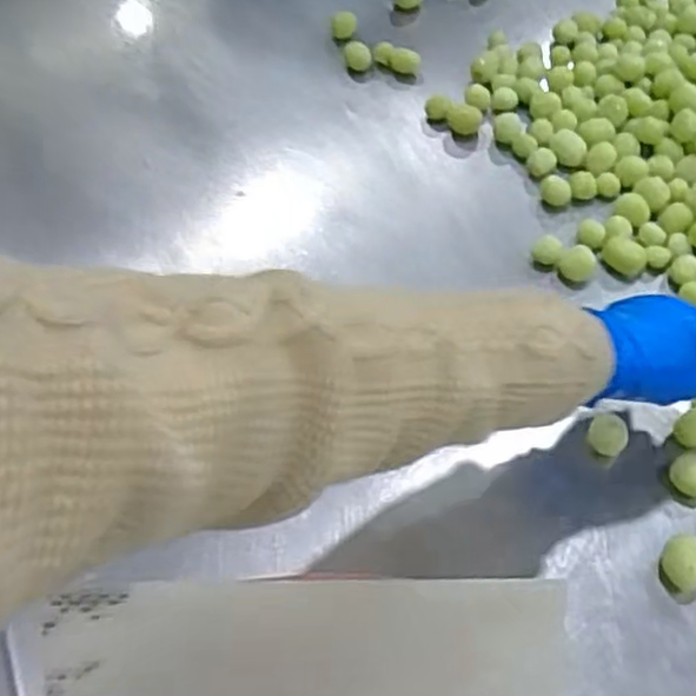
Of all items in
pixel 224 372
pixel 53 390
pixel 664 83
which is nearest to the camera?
pixel 53 390

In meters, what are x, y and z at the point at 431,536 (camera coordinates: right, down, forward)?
(0.061, 0.124, 0.579)

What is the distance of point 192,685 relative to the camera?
1.712 feet

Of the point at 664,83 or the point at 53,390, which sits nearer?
the point at 53,390

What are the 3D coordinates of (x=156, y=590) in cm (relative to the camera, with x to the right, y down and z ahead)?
(-9.9, 12.6, 49.6)

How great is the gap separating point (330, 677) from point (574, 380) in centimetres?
22.4

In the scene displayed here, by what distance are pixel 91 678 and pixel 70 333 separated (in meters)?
0.336

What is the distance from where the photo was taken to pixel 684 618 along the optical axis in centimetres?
54.0

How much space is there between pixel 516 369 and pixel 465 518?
0.188 meters

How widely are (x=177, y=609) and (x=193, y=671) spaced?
1.68 inches

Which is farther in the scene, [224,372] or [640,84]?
[640,84]

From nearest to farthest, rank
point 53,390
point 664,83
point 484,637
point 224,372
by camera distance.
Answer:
point 53,390, point 224,372, point 484,637, point 664,83

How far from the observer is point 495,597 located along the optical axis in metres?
0.476

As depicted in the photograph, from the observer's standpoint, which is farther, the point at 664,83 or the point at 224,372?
the point at 664,83

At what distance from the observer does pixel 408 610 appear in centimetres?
49.0

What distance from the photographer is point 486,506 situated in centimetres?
58.4

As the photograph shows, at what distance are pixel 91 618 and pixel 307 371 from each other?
0.249 m

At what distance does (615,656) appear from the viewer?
1.748ft

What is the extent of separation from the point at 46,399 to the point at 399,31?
710mm

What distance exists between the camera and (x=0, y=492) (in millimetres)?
226

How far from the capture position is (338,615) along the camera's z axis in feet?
1.629

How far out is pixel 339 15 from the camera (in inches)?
32.44

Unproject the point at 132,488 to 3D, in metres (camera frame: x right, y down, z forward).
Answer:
(-0.059, 0.038, 0.259)
